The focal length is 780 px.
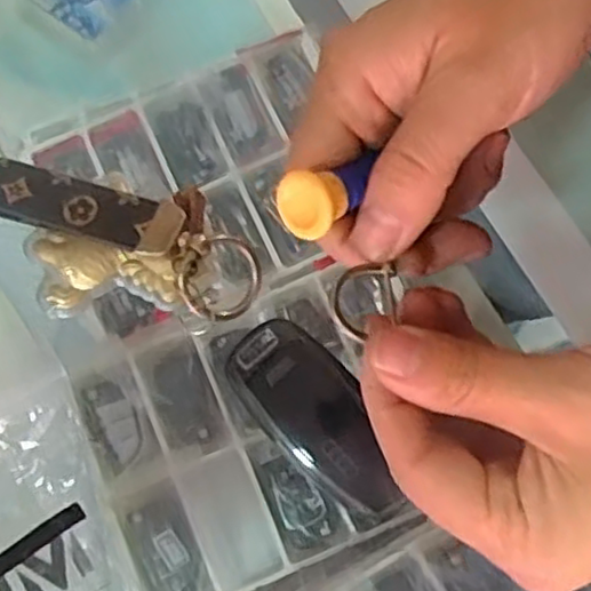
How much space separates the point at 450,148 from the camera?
196 mm

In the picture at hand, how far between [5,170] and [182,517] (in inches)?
10.99

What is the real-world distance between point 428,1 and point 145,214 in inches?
5.04

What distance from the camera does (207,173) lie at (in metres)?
0.58

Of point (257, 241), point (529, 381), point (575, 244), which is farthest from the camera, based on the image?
point (257, 241)

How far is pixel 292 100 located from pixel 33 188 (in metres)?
0.34

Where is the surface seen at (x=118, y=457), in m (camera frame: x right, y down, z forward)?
(-0.116, 0.107, 0.513)

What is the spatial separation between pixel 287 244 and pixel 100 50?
226 millimetres

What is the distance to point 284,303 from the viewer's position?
53.5cm

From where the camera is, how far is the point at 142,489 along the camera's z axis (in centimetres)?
50.8

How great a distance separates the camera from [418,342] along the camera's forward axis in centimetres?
20.0

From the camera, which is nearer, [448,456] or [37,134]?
[448,456]

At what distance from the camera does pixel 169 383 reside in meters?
0.52

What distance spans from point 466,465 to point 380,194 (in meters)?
0.07

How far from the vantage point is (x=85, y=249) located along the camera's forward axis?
0.29 meters

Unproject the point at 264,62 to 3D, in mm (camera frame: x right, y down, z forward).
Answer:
(-24, -180, 604)

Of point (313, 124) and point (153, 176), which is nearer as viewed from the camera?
point (313, 124)

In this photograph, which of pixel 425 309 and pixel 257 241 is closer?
pixel 425 309

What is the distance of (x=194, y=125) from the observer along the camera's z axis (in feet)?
1.93

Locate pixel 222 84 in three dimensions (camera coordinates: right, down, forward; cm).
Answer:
(-5.6, -16.1, 59.5)

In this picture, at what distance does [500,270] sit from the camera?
0.32 m

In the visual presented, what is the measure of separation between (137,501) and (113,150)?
0.864 ft

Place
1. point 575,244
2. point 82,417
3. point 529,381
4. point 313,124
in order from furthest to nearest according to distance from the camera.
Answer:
1. point 82,417
2. point 575,244
3. point 313,124
4. point 529,381
